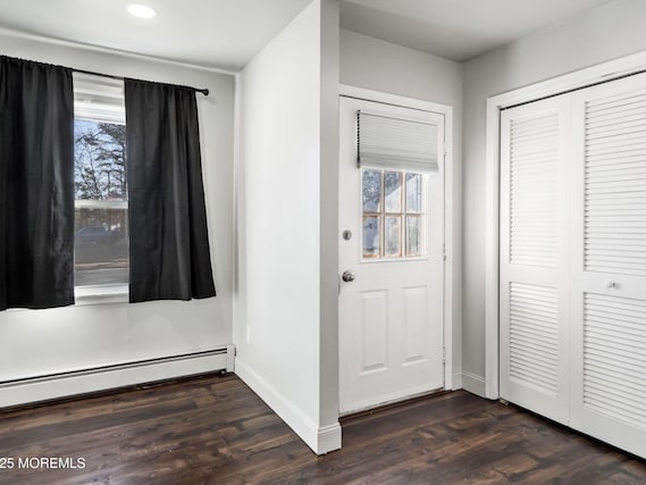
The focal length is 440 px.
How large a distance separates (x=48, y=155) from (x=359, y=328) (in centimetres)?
236

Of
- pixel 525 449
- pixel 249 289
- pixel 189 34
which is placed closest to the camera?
pixel 525 449

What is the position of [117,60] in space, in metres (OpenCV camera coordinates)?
(-1.49, -1.32, 3.21)

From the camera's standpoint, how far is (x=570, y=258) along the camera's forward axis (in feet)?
8.41

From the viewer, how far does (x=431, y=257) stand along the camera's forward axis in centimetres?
314

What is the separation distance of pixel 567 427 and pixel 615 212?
1310mm

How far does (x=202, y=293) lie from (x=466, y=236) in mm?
2071

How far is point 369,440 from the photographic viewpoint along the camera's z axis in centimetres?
249

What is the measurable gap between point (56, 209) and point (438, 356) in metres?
2.85

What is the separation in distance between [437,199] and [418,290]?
677 mm

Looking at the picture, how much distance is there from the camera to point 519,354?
2891 mm

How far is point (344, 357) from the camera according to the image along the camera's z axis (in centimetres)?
281

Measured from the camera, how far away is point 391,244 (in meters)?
2.99

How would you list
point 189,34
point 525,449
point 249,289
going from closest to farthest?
1. point 525,449
2. point 189,34
3. point 249,289

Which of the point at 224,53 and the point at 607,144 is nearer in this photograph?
the point at 607,144

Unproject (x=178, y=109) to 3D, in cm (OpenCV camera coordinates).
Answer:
(-110, -101, 336)

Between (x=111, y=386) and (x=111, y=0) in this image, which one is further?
(x=111, y=386)

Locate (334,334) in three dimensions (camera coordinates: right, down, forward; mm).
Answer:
(64, 507, 2403)

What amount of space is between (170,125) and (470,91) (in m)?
2.25

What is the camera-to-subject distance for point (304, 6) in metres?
2.43

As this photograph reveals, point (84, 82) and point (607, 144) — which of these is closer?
point (607, 144)

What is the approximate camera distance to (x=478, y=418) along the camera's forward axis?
2.75 meters

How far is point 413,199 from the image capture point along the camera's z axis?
3.08m
